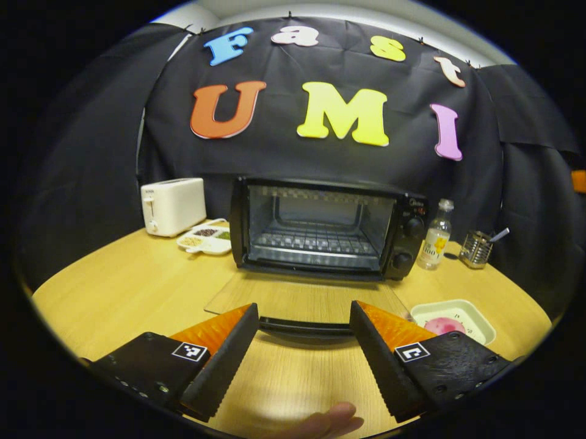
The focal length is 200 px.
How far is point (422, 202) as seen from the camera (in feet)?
0.865

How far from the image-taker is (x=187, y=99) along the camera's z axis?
576 mm

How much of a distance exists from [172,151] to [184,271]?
0.589 meters

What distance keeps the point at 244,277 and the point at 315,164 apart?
470 mm

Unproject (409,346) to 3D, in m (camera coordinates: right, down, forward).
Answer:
(0.053, 0.068, 0.060)

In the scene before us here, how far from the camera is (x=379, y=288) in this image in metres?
0.315

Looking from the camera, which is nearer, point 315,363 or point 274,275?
point 315,363

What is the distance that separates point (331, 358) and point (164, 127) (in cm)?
95.7

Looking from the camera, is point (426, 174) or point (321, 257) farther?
point (426, 174)

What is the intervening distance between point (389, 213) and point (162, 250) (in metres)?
0.506

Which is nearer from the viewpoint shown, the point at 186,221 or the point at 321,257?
the point at 321,257

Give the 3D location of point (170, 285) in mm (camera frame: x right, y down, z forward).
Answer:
(-223, 131, 283)

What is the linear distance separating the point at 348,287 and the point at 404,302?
107 millimetres

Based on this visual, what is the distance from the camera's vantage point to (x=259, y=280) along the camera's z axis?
1.102 feet

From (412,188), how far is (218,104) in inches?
32.44

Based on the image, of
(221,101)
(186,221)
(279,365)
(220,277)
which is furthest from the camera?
(221,101)

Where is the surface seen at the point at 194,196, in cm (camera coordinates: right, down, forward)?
(-30.6, -8.3, 54.7)

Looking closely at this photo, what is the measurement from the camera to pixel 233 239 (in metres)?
0.328

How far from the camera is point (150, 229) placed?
434 millimetres

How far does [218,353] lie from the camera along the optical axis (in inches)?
2.71

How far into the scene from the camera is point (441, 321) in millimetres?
196

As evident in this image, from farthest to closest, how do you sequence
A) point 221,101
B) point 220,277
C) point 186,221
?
1. point 221,101
2. point 186,221
3. point 220,277

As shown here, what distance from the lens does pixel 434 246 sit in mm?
352
